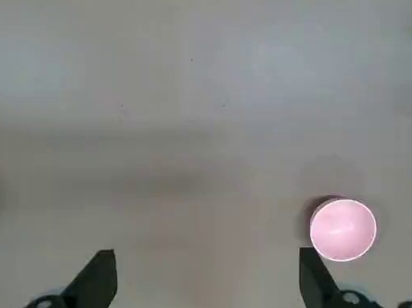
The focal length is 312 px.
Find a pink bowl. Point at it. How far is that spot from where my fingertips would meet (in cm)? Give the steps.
Where the fingertips would meet: at (210, 250), depth ≈ 15.6 cm
Pink bowl: at (343, 229), depth ≈ 61.3 cm
Ahead = object depth - fingertip depth = 61.3 - 15.6 = 45.7 cm
Right of the fingertips ≈ 23.8 cm
Down from the fingertips ≈ 11.9 cm
Distance = √(ahead² + right² + down²) = √(45.7² + 23.8² + 11.9²) = 52.9 cm
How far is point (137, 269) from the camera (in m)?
0.636
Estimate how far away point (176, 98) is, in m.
0.580
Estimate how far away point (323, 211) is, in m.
0.609
